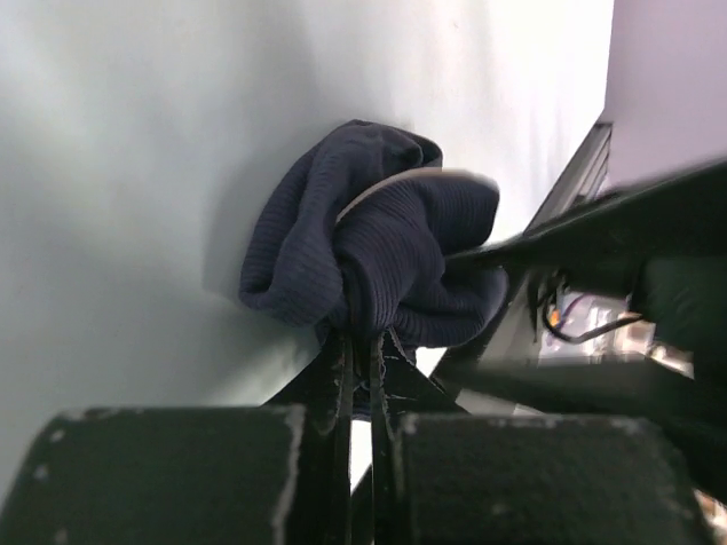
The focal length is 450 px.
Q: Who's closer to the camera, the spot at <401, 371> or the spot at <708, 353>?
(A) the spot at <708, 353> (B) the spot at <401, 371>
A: B
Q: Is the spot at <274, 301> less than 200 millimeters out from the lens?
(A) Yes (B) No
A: A
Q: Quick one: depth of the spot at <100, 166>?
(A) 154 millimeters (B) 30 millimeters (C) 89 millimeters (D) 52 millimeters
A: C
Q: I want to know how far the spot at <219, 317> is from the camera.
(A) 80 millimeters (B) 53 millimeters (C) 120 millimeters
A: C
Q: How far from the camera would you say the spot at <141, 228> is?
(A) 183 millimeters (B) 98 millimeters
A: B
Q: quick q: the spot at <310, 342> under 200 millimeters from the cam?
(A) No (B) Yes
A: B
